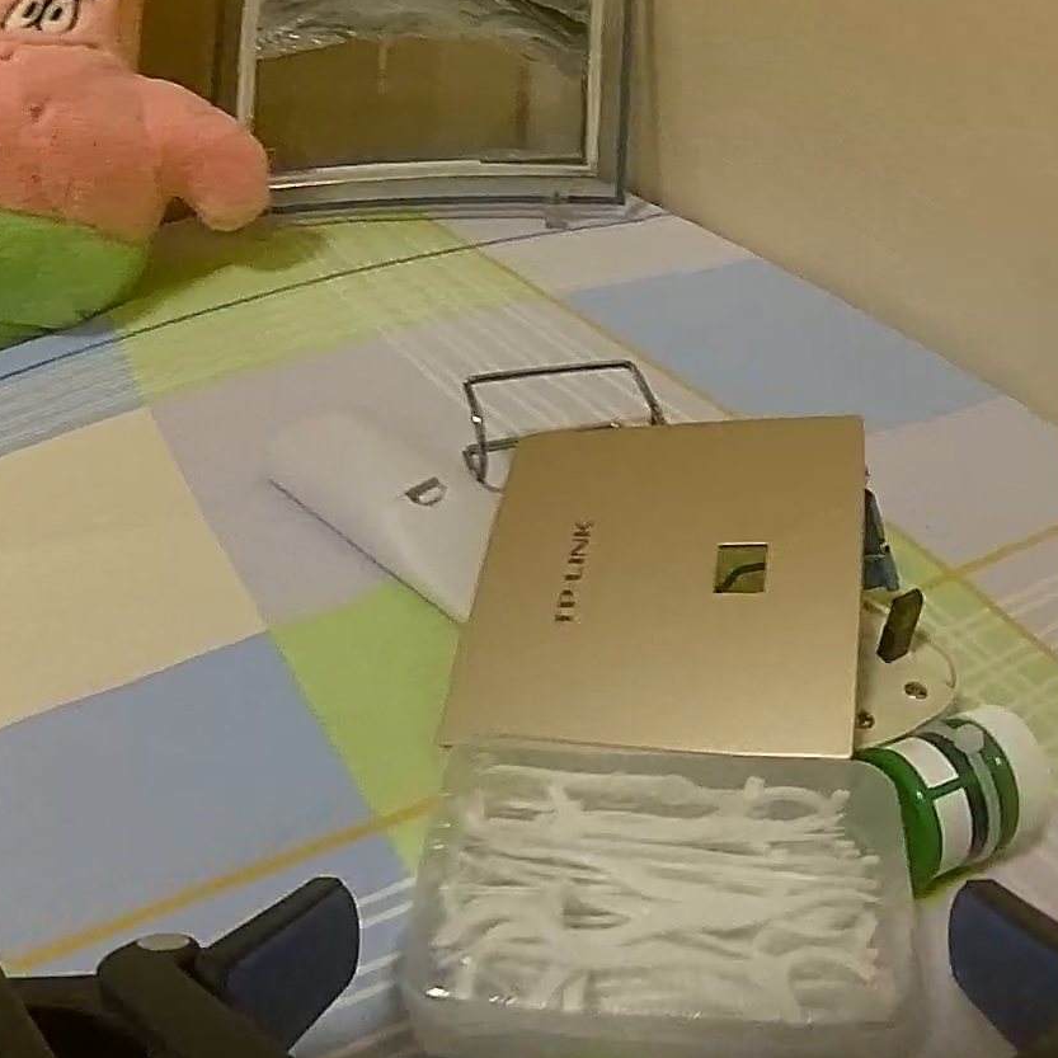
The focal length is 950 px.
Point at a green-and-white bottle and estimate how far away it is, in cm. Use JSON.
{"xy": [957, 790], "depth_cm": 17.5}
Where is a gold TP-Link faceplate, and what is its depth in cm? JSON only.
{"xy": [669, 579], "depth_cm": 20.4}
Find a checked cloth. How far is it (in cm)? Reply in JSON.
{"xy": [50, 662], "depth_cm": 21.5}
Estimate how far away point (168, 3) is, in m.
0.358
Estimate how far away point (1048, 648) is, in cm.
24.9
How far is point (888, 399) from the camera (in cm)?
34.2
